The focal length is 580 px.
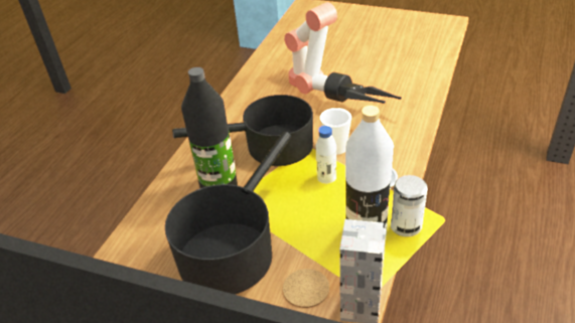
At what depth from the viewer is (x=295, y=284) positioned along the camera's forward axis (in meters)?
1.117

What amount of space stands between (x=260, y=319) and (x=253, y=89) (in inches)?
43.25

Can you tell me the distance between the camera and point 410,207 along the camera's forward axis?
44.61 inches

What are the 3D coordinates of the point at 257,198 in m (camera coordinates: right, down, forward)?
(-0.061, 0.075, 1.162)

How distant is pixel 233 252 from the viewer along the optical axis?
1192 millimetres

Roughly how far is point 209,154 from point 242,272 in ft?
0.926

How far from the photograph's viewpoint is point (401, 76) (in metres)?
1.662

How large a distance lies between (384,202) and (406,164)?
27.9cm

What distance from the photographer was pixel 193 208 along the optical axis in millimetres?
1197

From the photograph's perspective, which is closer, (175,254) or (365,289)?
(365,289)

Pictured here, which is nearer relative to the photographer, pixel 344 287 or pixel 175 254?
pixel 344 287

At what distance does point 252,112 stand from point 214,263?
51.1cm

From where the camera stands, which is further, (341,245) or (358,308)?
(358,308)

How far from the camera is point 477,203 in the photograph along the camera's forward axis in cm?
249.4

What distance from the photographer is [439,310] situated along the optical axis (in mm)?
2090

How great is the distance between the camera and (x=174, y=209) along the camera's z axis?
3.769ft

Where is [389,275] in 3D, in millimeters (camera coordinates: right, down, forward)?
(201, 225, 1122)
